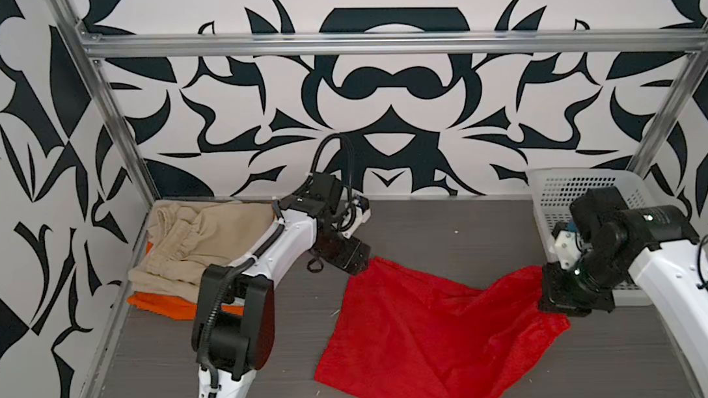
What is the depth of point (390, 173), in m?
1.240
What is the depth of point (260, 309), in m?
0.618
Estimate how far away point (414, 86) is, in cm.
105.9
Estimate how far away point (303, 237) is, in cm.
76.4
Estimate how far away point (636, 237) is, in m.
0.544
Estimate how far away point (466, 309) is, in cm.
94.4
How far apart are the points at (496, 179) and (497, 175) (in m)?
0.011
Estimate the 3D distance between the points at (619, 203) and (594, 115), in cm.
56.5
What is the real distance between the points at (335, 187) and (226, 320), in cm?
35.4
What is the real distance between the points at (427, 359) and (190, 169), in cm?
73.9
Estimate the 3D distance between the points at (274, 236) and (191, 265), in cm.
39.6
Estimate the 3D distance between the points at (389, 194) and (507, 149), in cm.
31.1
